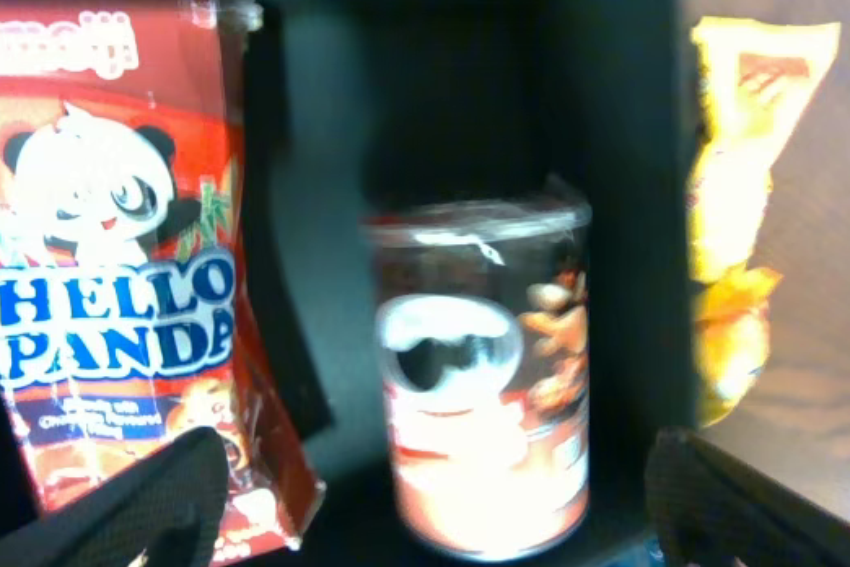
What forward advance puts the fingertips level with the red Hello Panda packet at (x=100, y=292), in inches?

1.3

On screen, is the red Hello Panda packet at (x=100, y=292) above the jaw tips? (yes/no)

yes

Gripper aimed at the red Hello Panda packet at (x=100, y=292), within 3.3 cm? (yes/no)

no

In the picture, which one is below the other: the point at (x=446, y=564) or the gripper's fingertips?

the point at (x=446, y=564)

